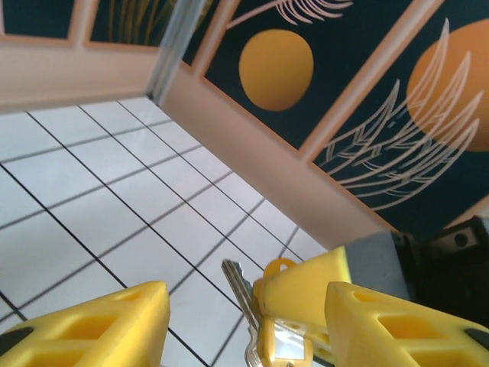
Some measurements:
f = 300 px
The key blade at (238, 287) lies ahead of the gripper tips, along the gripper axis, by 0.024 m.
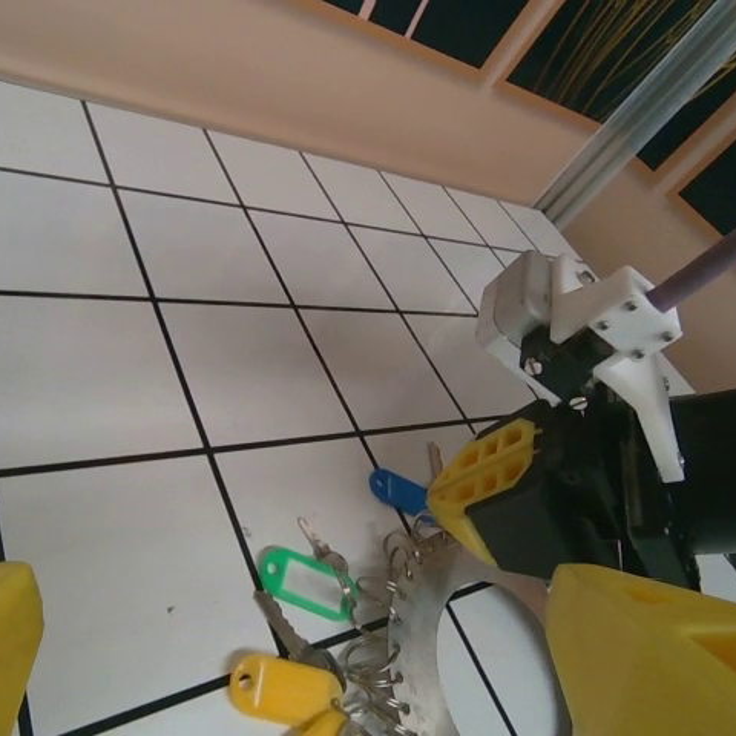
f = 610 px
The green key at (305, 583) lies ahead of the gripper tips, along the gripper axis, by 0.134 m.
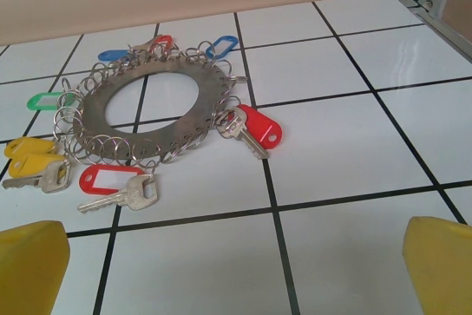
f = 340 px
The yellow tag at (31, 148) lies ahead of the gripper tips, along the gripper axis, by 0.164 m.
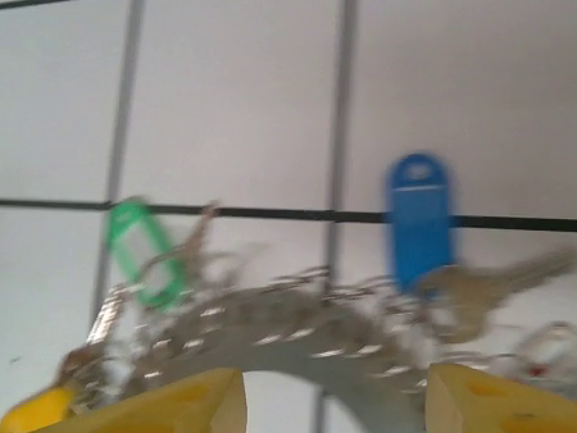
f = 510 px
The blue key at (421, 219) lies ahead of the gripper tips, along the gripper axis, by 0.082 m.
